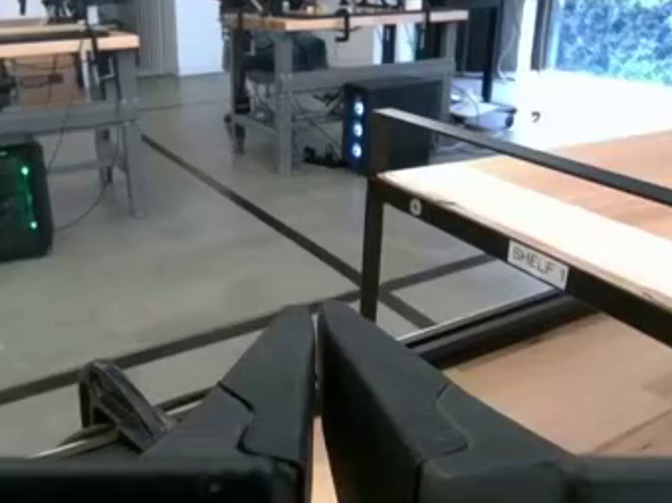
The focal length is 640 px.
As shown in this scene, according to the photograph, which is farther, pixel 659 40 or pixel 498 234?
pixel 659 40

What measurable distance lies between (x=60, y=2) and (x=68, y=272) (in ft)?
3.722

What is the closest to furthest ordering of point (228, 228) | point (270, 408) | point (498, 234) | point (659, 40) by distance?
point (270, 408), point (498, 234), point (228, 228), point (659, 40)

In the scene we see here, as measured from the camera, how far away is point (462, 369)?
17.24 inches

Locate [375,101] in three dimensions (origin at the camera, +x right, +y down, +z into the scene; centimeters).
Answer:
(19.9, -78.7, 339.6)

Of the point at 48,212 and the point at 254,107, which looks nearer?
the point at 48,212

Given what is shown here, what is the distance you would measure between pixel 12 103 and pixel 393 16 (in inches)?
77.81

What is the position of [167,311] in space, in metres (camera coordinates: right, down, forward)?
(-0.578, 0.207, 2.157)

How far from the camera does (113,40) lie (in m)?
2.474

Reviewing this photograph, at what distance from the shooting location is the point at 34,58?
240.0 cm

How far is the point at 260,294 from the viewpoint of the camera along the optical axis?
7.483 ft

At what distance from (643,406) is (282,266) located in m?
2.120

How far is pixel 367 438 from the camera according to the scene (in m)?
0.075

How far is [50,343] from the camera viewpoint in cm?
195.0

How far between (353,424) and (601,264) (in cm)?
17.8

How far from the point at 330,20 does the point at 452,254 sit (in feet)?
4.558

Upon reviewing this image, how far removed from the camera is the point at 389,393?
7.4 centimetres

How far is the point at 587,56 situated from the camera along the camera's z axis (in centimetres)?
491.2

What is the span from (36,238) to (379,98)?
1.863m

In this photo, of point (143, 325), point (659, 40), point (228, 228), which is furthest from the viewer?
point (659, 40)

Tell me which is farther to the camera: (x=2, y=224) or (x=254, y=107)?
(x=254, y=107)

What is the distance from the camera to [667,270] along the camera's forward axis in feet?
0.752

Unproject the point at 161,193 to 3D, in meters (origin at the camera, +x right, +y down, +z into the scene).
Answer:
(-0.912, -0.304, 3.259)
